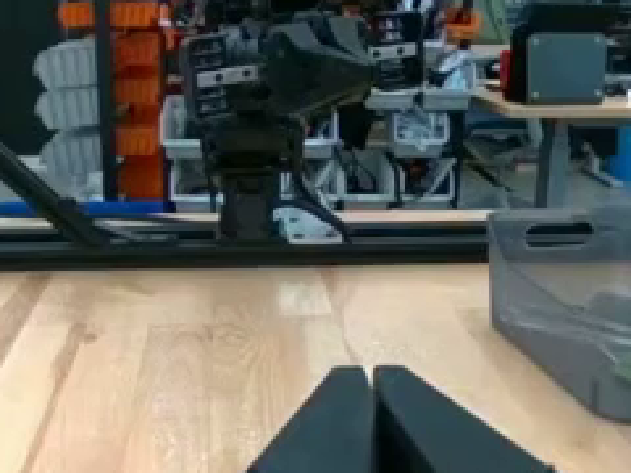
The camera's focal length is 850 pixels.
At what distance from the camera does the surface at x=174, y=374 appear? 0.478 m, roughly.
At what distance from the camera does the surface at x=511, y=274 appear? 0.551 m, roughly.
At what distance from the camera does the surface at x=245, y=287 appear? 0.597 m, roughly.
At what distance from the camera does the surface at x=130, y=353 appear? 0.496 m, roughly.
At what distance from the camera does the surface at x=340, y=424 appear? 0.086 m, roughly.
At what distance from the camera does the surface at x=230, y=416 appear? 0.437 m, roughly.
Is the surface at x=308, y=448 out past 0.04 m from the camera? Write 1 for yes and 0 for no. 1
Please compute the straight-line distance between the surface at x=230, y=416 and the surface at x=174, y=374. It comes to 0.056 m.
